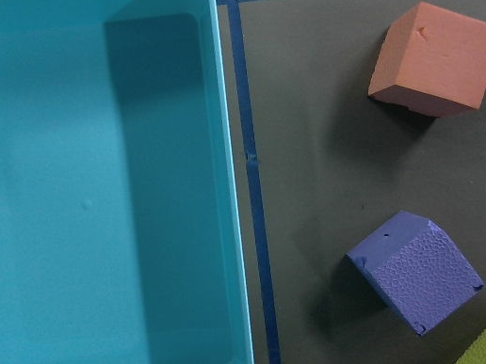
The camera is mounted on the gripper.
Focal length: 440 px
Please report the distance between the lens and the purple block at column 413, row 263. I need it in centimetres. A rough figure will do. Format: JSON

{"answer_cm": 32}

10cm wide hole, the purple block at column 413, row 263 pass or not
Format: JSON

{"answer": true}

